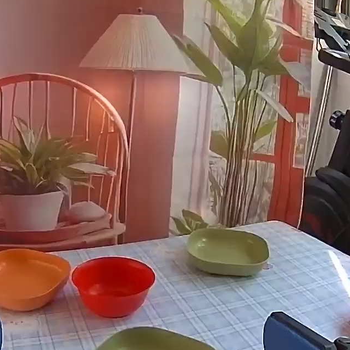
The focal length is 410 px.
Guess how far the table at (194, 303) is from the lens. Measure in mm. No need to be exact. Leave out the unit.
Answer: 600
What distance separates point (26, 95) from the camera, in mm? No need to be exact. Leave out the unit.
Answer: 783
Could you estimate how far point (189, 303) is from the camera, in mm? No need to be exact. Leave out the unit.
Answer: 599
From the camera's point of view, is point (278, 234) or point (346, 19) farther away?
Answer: point (346, 19)
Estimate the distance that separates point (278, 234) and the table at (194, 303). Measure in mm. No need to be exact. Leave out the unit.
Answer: 336
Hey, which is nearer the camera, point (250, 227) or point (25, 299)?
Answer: point (25, 299)
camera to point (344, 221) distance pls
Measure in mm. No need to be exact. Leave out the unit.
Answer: 1113
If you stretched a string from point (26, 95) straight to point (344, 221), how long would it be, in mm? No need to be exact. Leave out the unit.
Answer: 902
